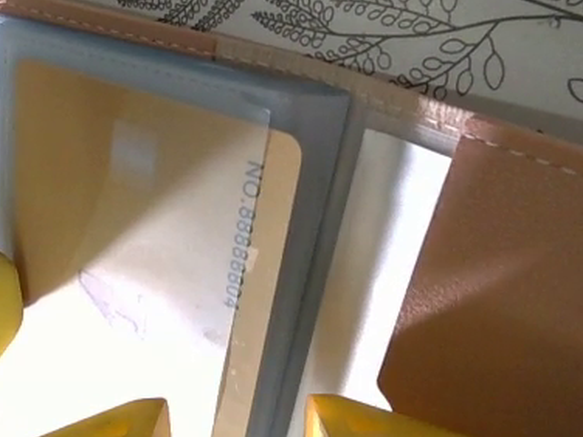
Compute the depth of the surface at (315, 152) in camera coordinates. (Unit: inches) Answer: 3.4 in.
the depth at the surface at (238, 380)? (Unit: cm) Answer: 10.0 cm.
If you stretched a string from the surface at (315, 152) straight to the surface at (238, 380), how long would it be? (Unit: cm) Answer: 4.0 cm.
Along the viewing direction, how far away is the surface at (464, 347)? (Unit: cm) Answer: 8.5 cm.
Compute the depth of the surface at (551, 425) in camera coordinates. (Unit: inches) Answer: 3.3 in.
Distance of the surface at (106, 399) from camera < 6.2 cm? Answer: Nope.
